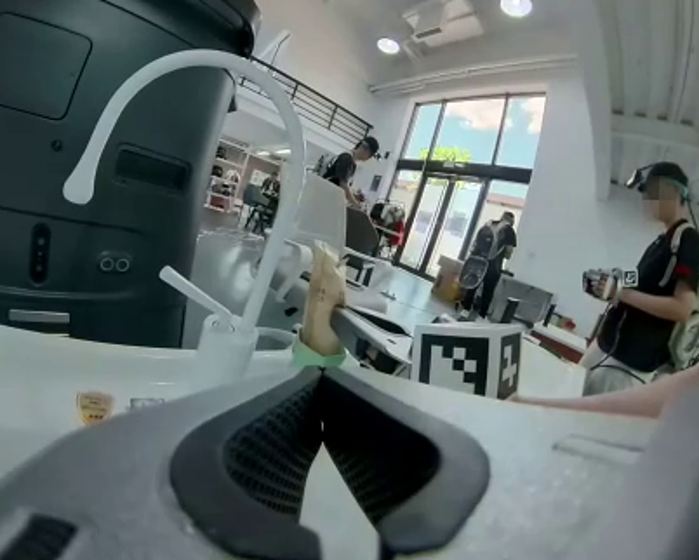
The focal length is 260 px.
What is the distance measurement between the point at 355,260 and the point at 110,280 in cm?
121.9

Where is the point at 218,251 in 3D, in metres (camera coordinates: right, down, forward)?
(-1.442, -0.290, 2.665)

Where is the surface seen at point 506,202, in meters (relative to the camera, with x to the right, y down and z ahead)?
(2.887, -1.315, 4.324)

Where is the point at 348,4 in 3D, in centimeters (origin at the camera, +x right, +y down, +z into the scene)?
(14.4, -547.3, 357.4)

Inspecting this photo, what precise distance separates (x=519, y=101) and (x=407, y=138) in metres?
2.62

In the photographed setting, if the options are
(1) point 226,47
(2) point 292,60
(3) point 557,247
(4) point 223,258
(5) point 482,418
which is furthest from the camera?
(2) point 292,60

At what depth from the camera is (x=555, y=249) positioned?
3.47m

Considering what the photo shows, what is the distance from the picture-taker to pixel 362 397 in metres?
0.09

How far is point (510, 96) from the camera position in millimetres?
3992

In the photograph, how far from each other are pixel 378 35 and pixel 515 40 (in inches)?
115.14

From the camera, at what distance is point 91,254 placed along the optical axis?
285 millimetres

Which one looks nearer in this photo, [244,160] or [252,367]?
[252,367]

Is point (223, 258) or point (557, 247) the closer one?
point (223, 258)

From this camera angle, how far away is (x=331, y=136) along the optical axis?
5.65m

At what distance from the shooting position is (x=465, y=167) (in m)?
4.80

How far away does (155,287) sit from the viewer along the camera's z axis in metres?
0.40

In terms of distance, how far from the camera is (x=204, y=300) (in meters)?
0.20

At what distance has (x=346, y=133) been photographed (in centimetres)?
593.1

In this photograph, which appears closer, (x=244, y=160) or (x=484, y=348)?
(x=484, y=348)

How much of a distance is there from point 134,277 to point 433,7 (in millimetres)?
5862

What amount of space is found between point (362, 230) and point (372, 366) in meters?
1.55

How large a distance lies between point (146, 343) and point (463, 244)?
5.25 m

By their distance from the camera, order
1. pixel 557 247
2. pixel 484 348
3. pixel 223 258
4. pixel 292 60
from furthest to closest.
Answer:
pixel 292 60, pixel 557 247, pixel 223 258, pixel 484 348
